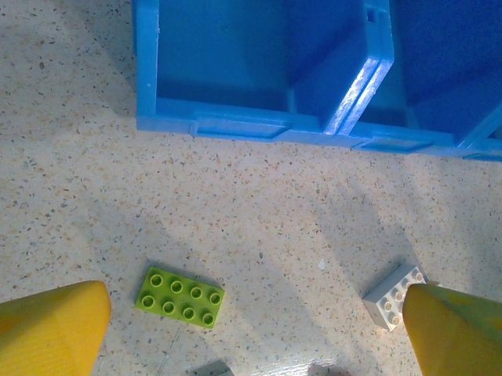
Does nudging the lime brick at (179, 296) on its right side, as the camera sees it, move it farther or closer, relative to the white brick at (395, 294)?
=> farther
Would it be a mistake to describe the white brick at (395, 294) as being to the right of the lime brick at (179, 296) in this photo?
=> no
